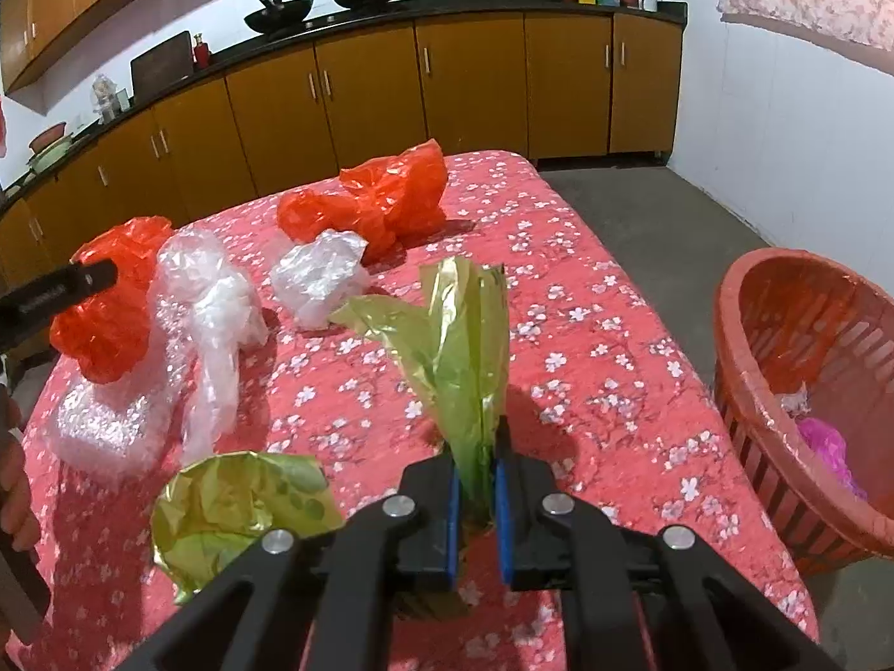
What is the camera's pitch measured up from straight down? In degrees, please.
46

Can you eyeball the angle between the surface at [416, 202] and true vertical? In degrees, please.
0

